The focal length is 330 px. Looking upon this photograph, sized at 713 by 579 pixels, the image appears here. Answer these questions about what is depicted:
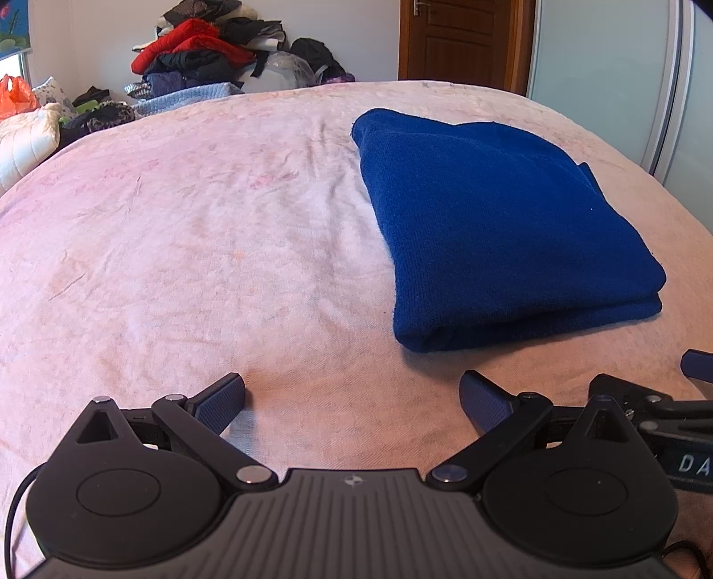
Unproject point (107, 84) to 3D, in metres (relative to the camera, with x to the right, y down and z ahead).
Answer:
(-2.004, -1.737, 1.747)

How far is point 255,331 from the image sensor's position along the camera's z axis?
0.552 feet

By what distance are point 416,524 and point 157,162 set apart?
1.558 ft

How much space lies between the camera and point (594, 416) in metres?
0.07

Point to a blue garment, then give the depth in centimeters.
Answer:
[499, 222], 17.8 centimeters

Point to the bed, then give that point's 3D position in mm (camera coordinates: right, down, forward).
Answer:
(178, 249), at (-130, -35, 224)

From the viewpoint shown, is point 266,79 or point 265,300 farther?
point 266,79

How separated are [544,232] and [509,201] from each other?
0.106ft

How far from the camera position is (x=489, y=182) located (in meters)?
0.20

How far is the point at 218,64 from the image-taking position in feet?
4.42

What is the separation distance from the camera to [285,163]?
12.87 inches

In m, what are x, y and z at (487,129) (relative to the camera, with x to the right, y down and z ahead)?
(0.139, -0.169, 0.289)

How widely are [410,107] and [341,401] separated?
538mm

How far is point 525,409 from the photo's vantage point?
81 millimetres

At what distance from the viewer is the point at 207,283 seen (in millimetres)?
196

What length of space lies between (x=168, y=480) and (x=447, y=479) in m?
0.05

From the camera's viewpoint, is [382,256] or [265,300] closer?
[265,300]

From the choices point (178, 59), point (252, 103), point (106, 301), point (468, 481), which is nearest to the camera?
point (468, 481)

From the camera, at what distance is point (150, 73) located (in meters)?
1.30
